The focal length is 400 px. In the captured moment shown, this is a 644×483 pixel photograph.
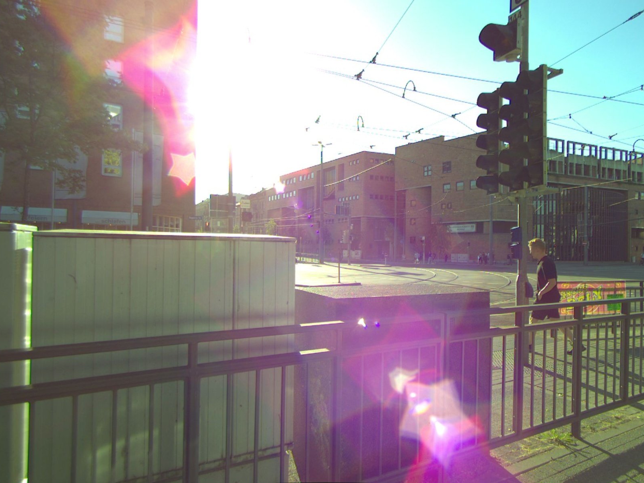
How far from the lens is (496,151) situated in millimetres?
5125

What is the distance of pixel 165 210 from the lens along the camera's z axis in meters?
27.0

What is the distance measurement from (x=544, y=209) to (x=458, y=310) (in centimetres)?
6445

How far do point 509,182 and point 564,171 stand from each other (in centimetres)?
7487

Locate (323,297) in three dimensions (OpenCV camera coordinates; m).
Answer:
(0.06, 1.70, 12.43)

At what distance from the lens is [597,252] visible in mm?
65934

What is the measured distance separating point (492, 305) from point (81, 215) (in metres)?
23.7

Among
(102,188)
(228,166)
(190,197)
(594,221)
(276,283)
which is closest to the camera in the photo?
(276,283)

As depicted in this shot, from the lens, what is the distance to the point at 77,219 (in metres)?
24.4

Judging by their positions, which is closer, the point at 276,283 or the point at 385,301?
the point at 385,301

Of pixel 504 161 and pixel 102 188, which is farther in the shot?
pixel 102 188

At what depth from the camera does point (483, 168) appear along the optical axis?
540cm

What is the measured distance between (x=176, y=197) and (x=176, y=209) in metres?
0.80

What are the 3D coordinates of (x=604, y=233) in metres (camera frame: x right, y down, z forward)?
(47.96, -1.25, 66.71)

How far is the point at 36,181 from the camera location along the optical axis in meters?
23.5

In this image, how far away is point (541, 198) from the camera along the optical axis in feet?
213

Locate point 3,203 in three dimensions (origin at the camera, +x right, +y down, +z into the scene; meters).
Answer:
(-18.07, -2.10, 22.72)

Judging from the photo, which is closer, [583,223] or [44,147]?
[44,147]

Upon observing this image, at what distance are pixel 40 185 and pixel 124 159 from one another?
486cm

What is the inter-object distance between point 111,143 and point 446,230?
55.2 metres

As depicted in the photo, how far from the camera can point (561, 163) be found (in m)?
73.3

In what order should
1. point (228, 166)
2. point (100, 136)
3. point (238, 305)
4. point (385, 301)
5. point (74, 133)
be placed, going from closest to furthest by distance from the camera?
1. point (238, 305)
2. point (385, 301)
3. point (100, 136)
4. point (74, 133)
5. point (228, 166)

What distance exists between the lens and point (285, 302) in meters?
11.4
